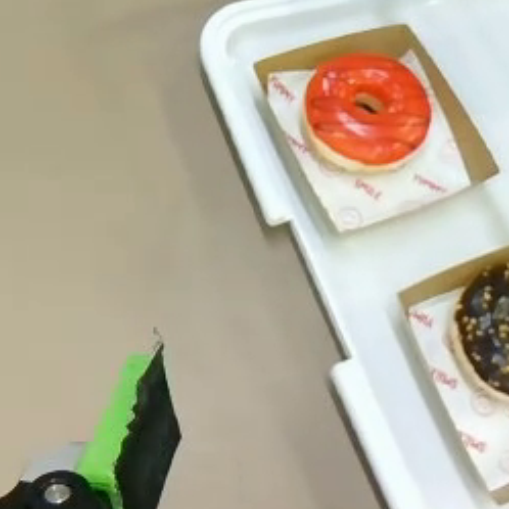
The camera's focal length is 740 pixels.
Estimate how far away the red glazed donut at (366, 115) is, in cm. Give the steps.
Actual size: about 8.7 cm
Edges: (305, 112), (430, 112)
Size in pixels = 430 - 305 = 125 px
Depth = focal length * actual size / size in pixels = 740 * 8.7 / 125 = 51.5 cm
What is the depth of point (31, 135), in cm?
48.4
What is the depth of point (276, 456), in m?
0.414
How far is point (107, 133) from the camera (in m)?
0.497
